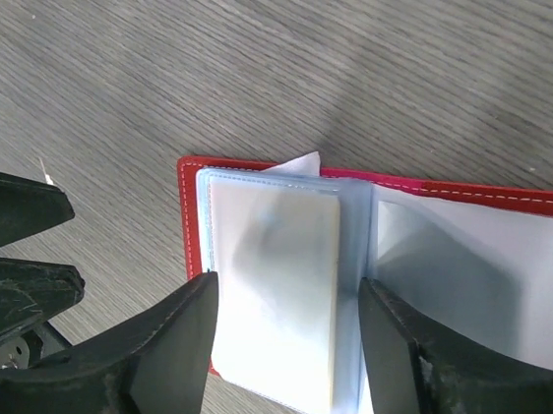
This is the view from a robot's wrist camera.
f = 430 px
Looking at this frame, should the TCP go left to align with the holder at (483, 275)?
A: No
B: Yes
A
